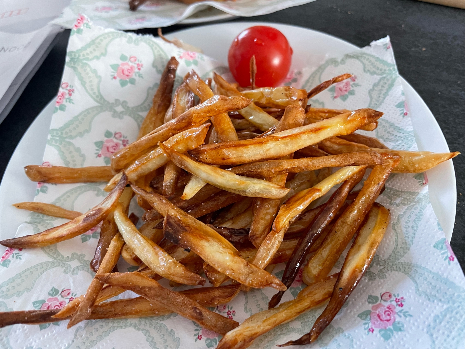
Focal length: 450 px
Query: How far is the cherry tomato from where the picture was taken (inches)? A rough figure will do. Spell it out.
Result: nine inches
Query: distance camera point [108, 145]
Report lengths in inches. A rough figure will do. Spell it out.
Result: eight inches
Query: Let me know the depth of point [383, 88]. Report lengths in inches. A rough figure will do. Spell it out.
Result: eight inches
Query: Which is closer: point [350, 172], point [272, 52]?
Result: point [350, 172]
